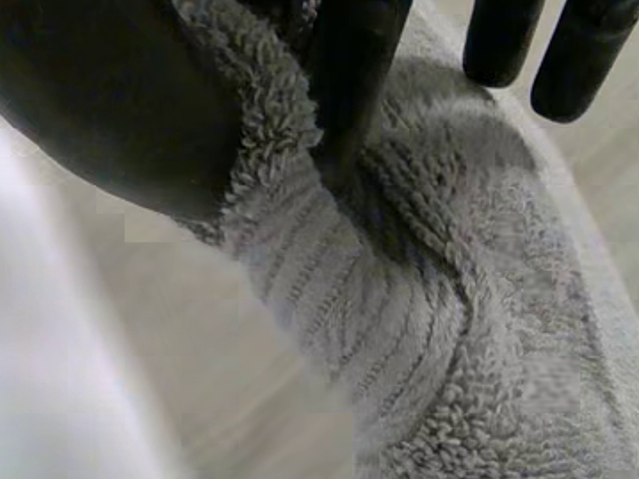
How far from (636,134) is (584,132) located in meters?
0.043

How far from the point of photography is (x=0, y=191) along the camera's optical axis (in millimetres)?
794

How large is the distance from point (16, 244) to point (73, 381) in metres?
0.183

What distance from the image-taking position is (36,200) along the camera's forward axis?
0.872m

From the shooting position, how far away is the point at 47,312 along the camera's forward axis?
2.297ft

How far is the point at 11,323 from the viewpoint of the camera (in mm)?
626

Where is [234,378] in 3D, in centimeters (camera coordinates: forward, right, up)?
(69.7, -8.6, -13.9)

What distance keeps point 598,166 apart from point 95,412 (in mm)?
513

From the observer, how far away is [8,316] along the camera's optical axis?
63.2 centimetres

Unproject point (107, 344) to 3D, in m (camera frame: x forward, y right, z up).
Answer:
(0.766, -0.235, -0.117)

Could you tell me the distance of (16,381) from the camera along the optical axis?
571 mm

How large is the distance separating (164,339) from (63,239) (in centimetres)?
21.0

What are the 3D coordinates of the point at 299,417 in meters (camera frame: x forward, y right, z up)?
(0.657, -0.019, -0.168)

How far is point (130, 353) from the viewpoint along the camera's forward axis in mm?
753

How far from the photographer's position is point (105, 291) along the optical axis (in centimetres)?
79.6

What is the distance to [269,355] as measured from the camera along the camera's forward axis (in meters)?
0.692

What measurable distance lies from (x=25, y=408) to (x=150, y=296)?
23.3 centimetres
